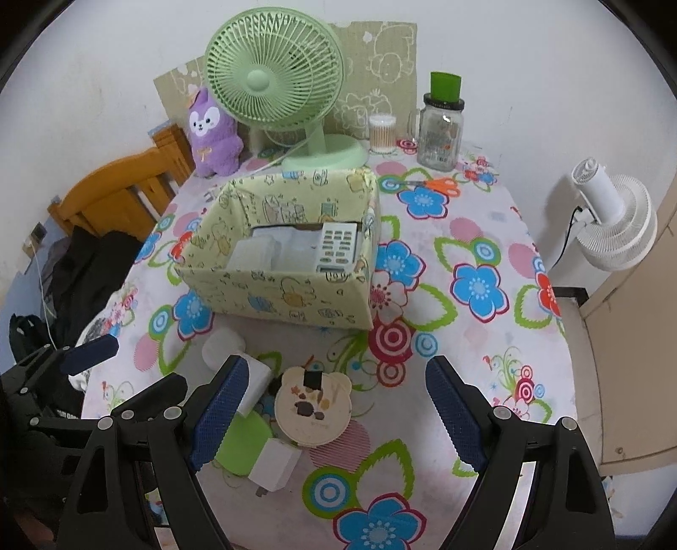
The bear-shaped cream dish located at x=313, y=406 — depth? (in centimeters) The camera is 22.8 cm from the bear-shaped cream dish located at x=313, y=406.
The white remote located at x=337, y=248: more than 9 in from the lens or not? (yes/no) yes
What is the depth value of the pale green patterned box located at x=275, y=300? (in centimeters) I'd estimate 23.9 cm.
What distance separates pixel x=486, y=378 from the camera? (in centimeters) It's roughly 22.8 cm from the lens.
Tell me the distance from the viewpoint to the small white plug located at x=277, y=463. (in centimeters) The camera is 18.2 cm from the small white plug located at x=277, y=463.
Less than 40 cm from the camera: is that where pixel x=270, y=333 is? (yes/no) yes
